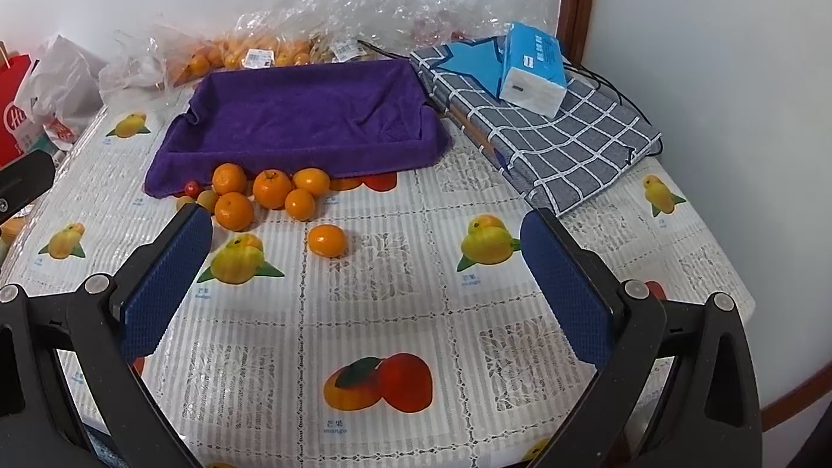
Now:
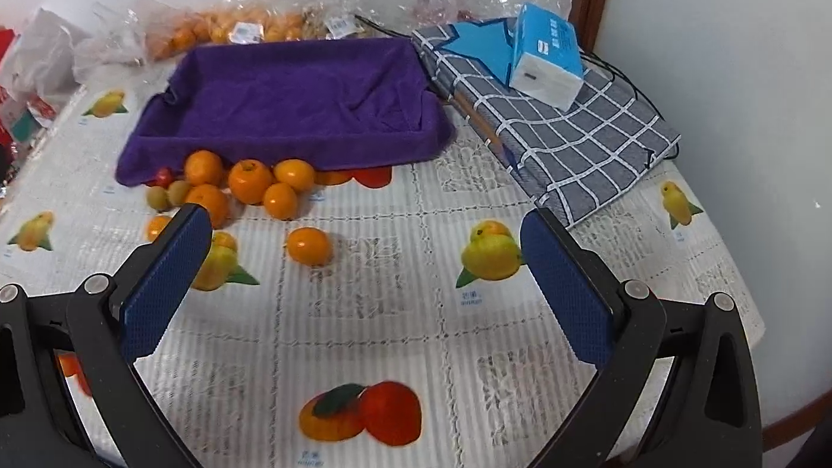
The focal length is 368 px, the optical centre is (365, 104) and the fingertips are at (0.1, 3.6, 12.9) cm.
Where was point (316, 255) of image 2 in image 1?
[333, 248]
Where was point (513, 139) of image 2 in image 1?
[503, 144]
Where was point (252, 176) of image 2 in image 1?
[274, 183]
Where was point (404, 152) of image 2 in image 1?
[407, 159]
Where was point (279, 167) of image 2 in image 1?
[298, 176]
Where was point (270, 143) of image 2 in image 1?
[288, 155]
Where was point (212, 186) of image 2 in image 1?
[238, 194]
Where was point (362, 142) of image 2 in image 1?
[370, 151]
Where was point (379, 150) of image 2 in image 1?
[385, 158]
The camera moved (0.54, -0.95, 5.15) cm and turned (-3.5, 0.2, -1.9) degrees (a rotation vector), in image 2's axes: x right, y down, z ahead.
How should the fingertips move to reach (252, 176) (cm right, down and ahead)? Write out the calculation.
Match in image 1: (274, 183)
Lens distortion: too large to triangulate
Depth by eye ≈ 32.2 cm
Right of the camera ≈ -10.4 cm
Down from the camera ≈ 6.6 cm
From the fingertips = (right, down, depth) − fingertips = (-10.4, 6.6, 32.2) − (0.1, 3.6, 12.9) = (-10.5, 3.0, 19.3) cm
Between the fingers? no
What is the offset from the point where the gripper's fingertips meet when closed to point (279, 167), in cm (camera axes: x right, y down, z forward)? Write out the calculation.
Match in image 1: (298, 176)
Lens distortion: small
Corrected for the turn = (298, 176) rotated by (3.5, -0.2, 1.9) degrees = (295, 151)
Disparity in x = 295 − 279 = 16 px
Pixels from centre = 295 − 365 = -70 px
Depth = (focal length × move right − pixels from centre × move ahead) / disparity = (368 × 0.54 − (-70) × 5.15) / 16 = (198.72 − (-360.5)) / 16 = 559.22 / 16 = 35.0 cm
Right of the camera ≈ -8.3 cm
Down from the camera ≈ 6.3 cm
From the fingertips = (right, down, depth) − fingertips = (-8.3, 6.3, 35.0) − (0.1, 3.6, 12.9) = (-8.4, 2.7, 22.1) cm
Between the fingers? no
